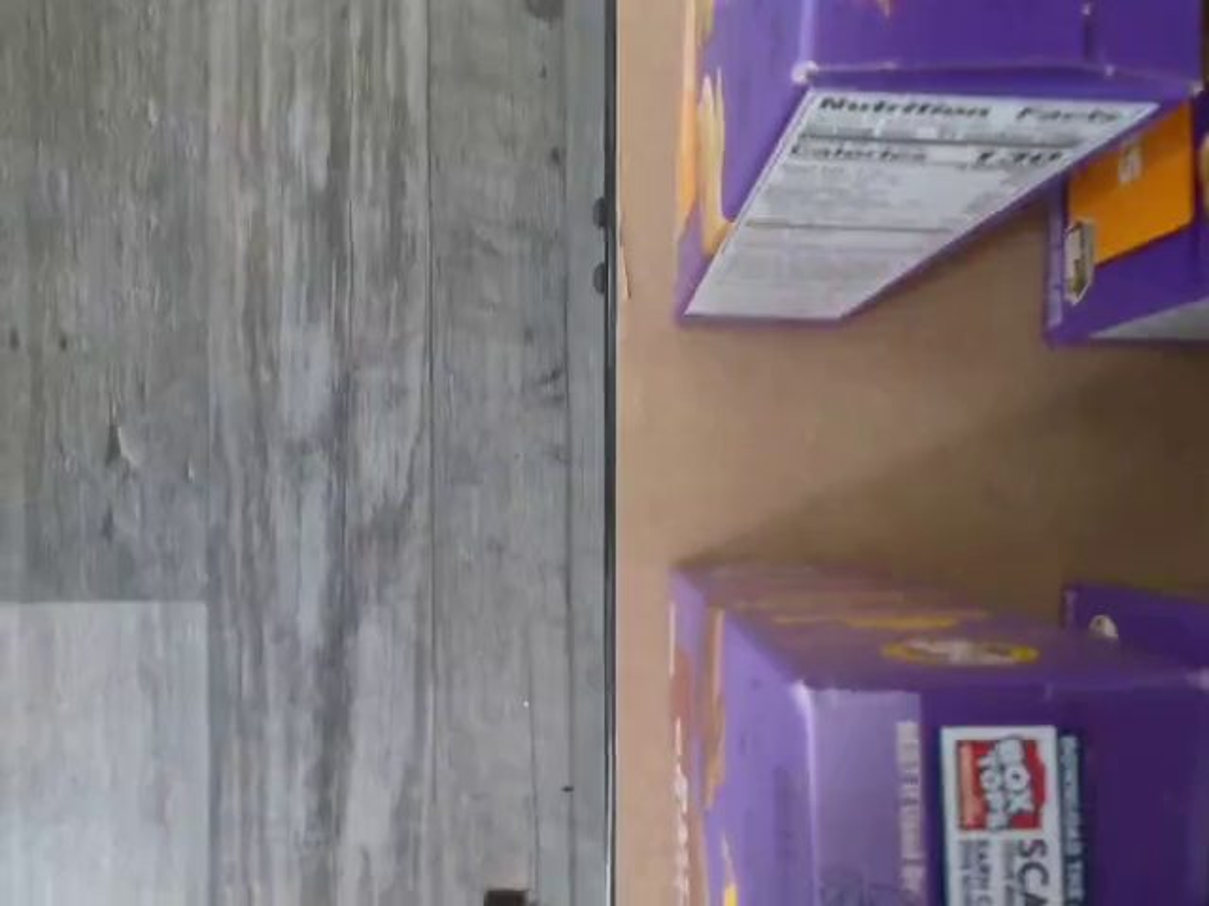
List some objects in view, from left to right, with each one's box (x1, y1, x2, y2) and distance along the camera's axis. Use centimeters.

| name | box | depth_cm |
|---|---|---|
| purple cardboard box | [669, 568, 1209, 906] | 12.6 |
| purple cardboard box | [674, 0, 1203, 323] | 15.6 |
| purple cardboard box | [1047, 94, 1209, 344] | 27.6 |
| purple cardboard box | [1064, 583, 1209, 668] | 27.1 |

